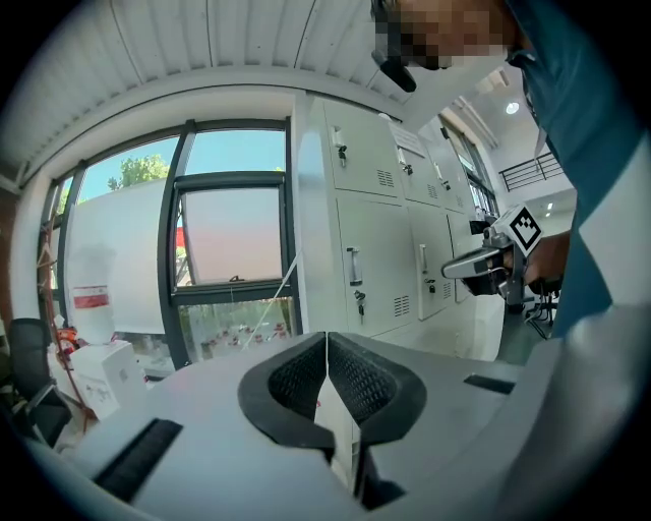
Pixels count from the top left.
Report the depth value at the lockers seen at [371, 253].
=> 0.464 meters
Report the depth value at the point at [289, 303].
=> 1.153 meters
Report the depth value at the point at [441, 190].
=> 0.653 meters
Report the depth value at the point at [229, 164].
=> 1.069 meters
